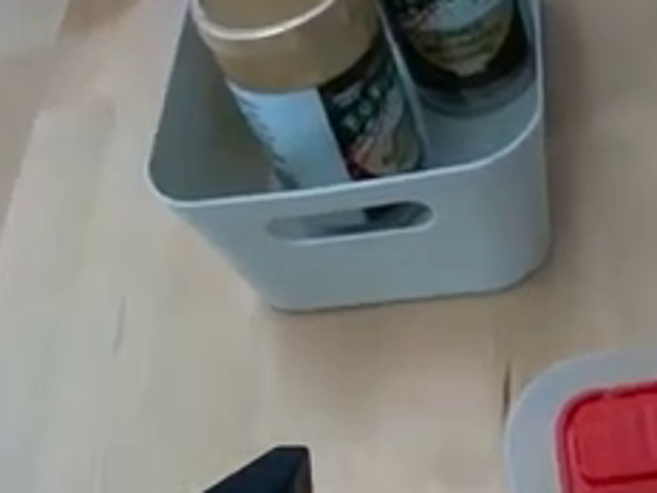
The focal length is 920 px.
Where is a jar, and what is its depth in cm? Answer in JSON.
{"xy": [278, 4], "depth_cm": 29.5}
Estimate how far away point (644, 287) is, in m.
0.343
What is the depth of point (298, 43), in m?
0.295
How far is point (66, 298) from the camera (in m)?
0.409
